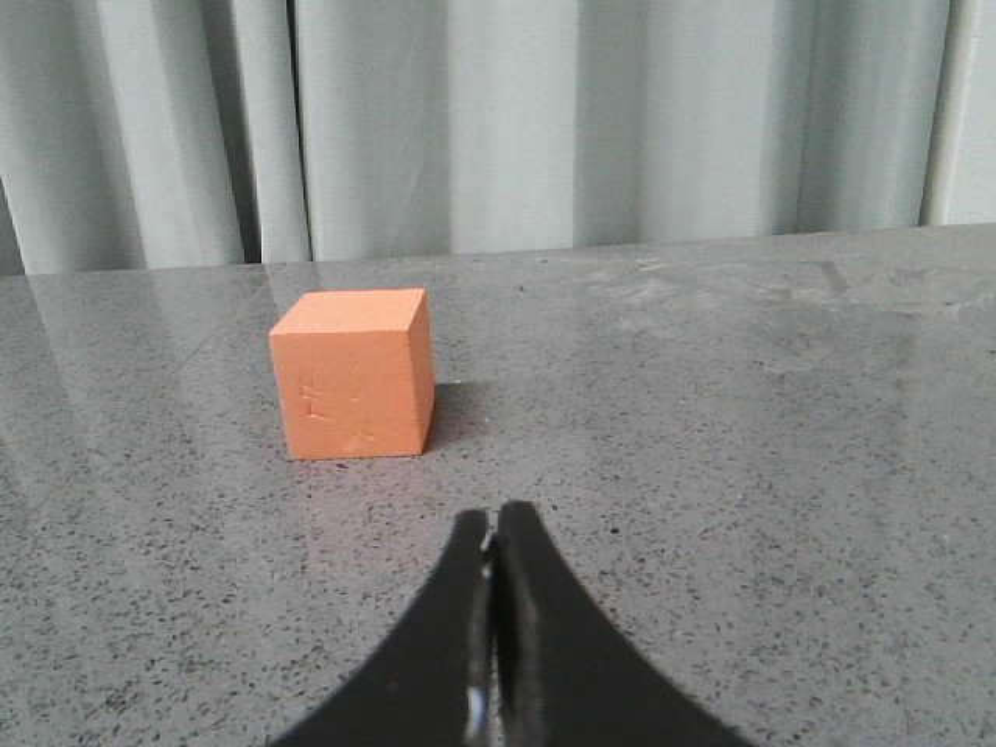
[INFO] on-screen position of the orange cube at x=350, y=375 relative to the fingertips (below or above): above
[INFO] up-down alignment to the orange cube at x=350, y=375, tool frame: 5.3 cm down
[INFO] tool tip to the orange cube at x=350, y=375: 22.5 cm
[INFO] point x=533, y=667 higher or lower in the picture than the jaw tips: lower
